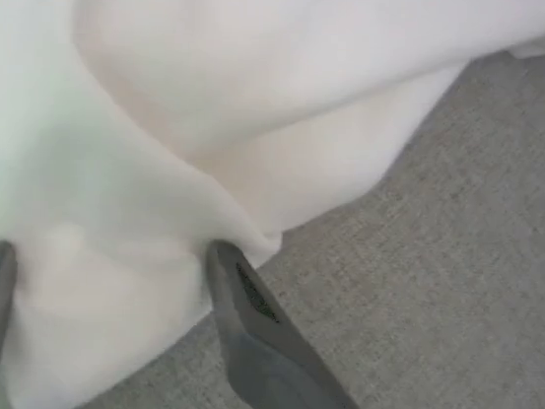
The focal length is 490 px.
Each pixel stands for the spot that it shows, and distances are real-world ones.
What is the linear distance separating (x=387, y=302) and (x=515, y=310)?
0.111ft

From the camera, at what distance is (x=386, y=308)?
4.89 inches

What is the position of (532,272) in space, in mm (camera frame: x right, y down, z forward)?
(63, 17, 142)

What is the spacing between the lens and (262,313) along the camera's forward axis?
0.282 feet

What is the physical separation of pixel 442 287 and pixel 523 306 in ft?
0.075

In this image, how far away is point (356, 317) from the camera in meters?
0.121

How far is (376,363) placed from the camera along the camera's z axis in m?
0.120

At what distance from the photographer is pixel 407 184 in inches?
5.31

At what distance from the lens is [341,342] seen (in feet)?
0.390

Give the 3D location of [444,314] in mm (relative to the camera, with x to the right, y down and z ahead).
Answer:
(39, 26, 129)

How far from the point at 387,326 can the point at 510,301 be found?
3.4 cm

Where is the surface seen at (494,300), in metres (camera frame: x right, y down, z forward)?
(0.051, 0.023, 0.135)

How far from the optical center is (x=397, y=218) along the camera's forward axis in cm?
13.1

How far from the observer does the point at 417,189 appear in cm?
13.5

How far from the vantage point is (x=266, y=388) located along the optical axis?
7.7cm
